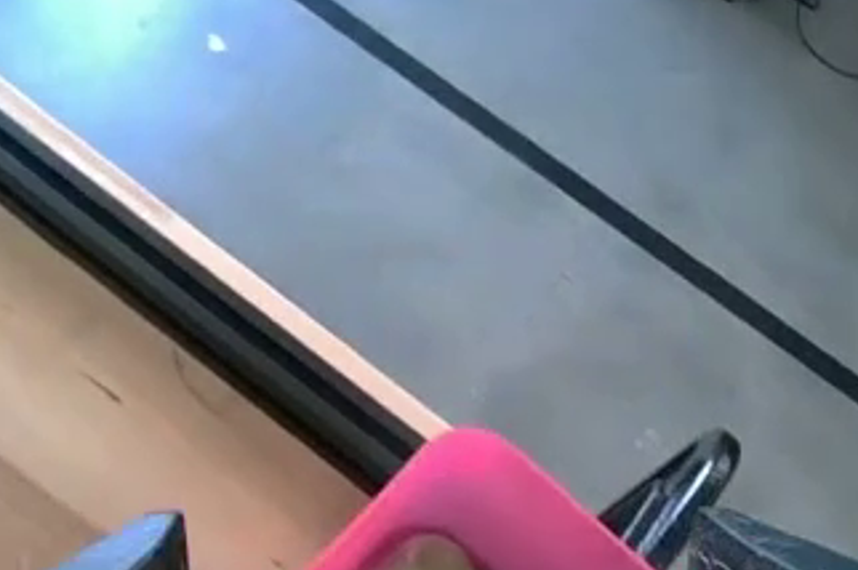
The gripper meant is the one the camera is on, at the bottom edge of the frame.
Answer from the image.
Tell me the distance from the viewpoint to the pink basket seen at (385, 518). Answer: Its depth is about 23.4cm.
Is the black rail seen at (145, 254) positioned to the left or right of the gripper in this frame? Answer: Confirmed: left.
Check whether the end effector's approach axis comes within 3cm of the pink basket seen at (385, 518). Answer: No
How far does the black rail seen at (145, 254) lie from the point of view of this shot? Answer: It's roughly 30.0cm from the lens.
